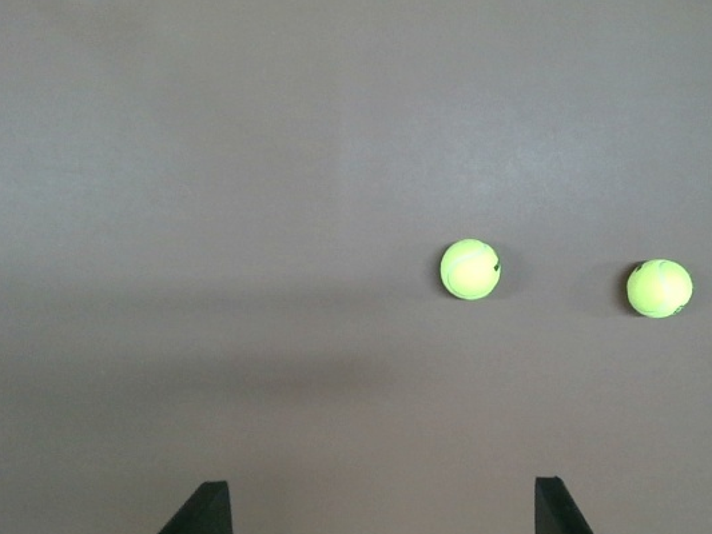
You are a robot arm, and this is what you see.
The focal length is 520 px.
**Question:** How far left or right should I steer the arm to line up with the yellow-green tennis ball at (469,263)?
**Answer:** From here, 0.070 m right.

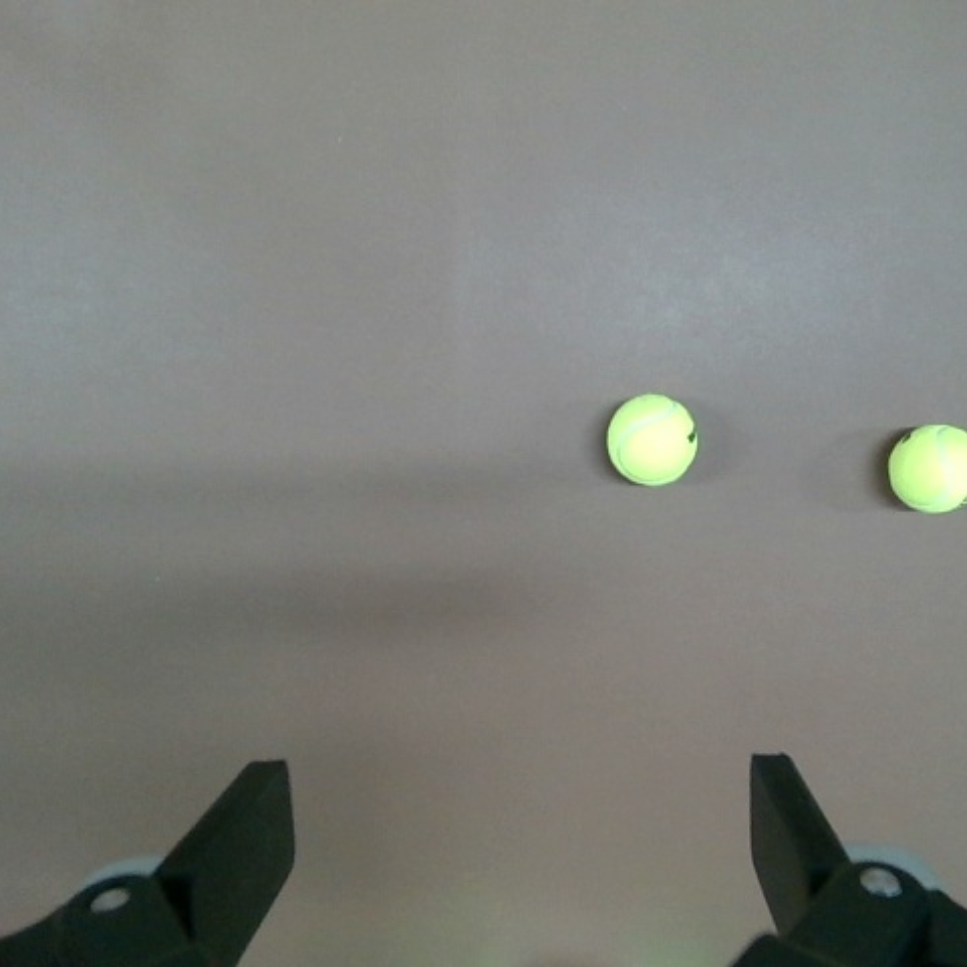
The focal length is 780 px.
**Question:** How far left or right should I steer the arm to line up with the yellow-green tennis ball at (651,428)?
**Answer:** From here, 0.070 m right.

